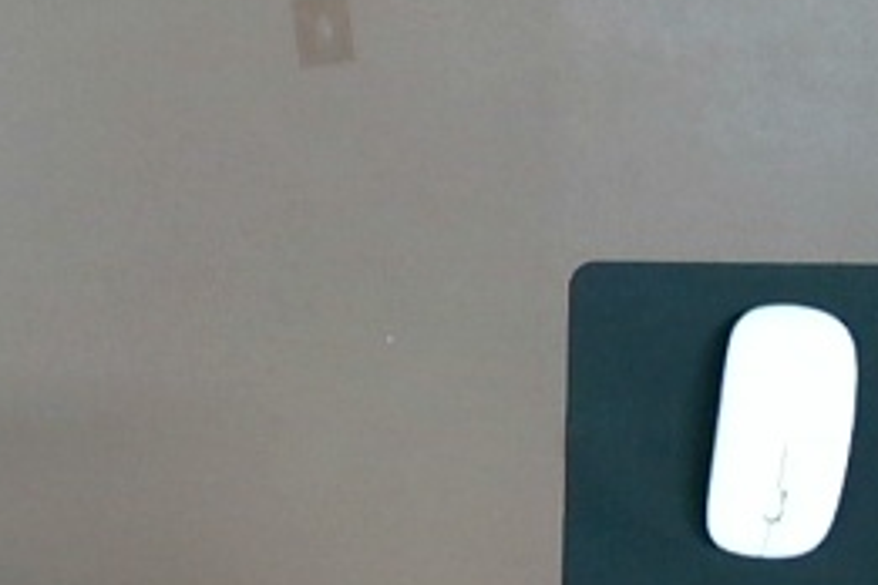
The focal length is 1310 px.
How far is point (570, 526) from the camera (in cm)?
59.1
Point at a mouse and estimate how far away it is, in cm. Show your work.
Position in the image: (782, 435)
Opposite edges: (767, 556), (800, 306)
Size in pixels = sqrt((800 - 767)**2 + (556 - 306)**2) = 252 px
Actual size ~ 11.1 cm
Depth = focal length * actual size / size in pixels = 1310 * 11.1 / 252 = 57.7 cm
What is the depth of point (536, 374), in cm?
58.1
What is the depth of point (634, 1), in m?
0.56
